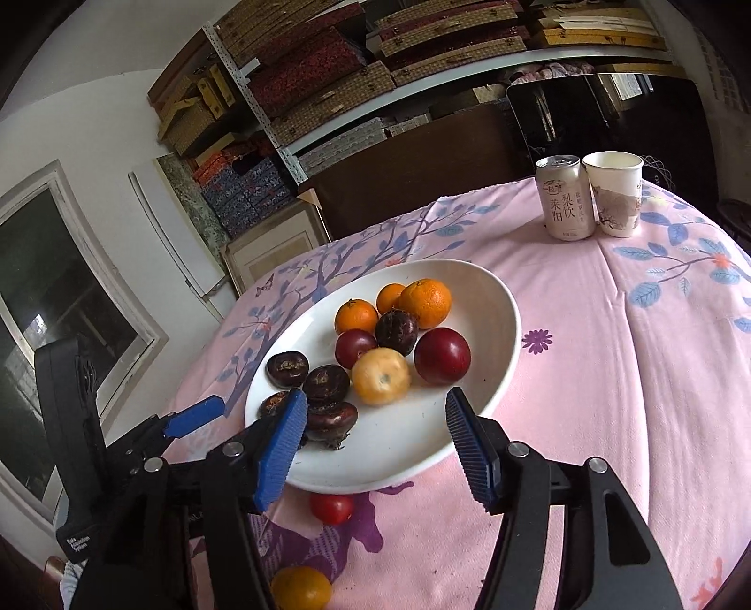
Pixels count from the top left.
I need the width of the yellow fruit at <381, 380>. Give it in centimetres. Approx. 4.5 cm.
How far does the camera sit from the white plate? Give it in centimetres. Approx. 18.9 cm.
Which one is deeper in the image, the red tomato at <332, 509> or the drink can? The drink can.
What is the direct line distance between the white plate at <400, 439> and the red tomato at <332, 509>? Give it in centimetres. Approx. 6.8 cm.
